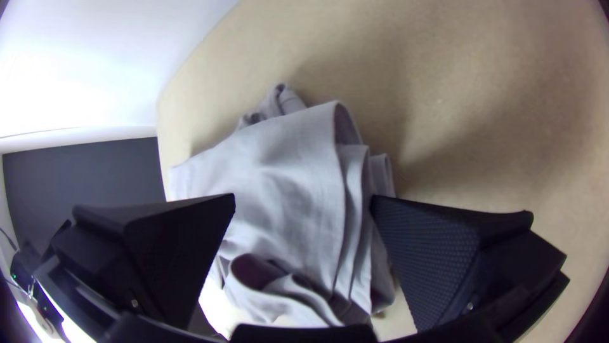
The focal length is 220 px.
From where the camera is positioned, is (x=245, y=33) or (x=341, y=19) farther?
(x=245, y=33)

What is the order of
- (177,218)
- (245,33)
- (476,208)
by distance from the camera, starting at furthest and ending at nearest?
(245,33) > (476,208) > (177,218)

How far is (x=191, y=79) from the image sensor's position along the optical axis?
0.960 ft

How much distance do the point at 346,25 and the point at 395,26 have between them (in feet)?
0.11

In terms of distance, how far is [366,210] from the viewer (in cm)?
9.8

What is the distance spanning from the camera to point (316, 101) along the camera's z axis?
0.14 meters

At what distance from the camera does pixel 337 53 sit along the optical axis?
0.421ft

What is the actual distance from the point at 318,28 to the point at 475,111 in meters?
0.11

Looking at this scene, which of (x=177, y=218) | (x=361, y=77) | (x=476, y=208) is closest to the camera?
(x=177, y=218)

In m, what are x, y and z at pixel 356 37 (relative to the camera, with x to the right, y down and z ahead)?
(0.032, -0.065, 0.118)

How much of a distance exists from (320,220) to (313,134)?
0.04 meters

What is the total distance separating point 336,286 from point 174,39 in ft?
1.19

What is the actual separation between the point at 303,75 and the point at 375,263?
0.416 feet

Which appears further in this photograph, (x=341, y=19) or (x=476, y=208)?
(x=341, y=19)

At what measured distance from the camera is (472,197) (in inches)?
3.28

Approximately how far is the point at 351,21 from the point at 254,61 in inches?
3.92

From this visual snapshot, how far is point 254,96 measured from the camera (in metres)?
0.19

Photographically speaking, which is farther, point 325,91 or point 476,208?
point 325,91

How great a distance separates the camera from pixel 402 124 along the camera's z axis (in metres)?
0.11

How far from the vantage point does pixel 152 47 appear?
0.862 ft

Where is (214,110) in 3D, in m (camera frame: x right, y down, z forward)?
(-0.106, -0.041, 0.243)

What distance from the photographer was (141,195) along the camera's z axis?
1170mm

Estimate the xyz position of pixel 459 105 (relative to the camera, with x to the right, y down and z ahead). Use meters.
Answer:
(0.076, -0.019, 0.085)
